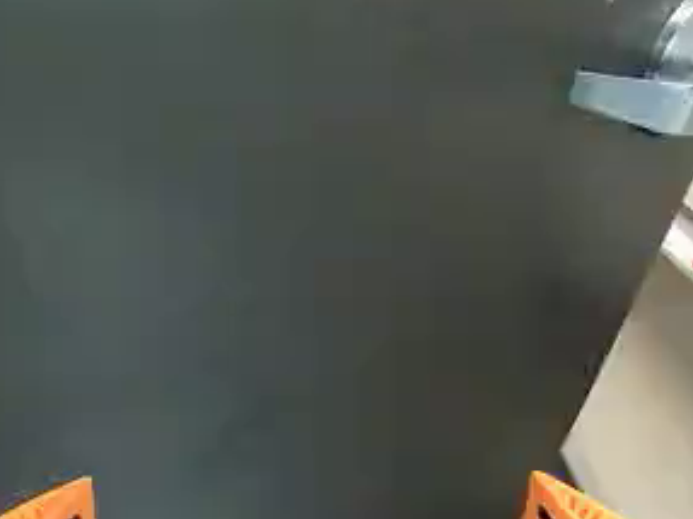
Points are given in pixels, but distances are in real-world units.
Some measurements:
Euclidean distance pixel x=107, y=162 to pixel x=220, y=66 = 5.6 centimeters
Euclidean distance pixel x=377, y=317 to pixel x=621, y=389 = 116.9 centimeters
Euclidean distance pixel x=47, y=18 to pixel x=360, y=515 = 38.9 centimeters
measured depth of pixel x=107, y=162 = 22.0 centimeters
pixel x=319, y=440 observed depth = 36.6 centimeters
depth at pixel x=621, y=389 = 131.3 centimeters
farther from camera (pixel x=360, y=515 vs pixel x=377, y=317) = pixel x=360, y=515
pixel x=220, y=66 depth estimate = 23.0 centimeters
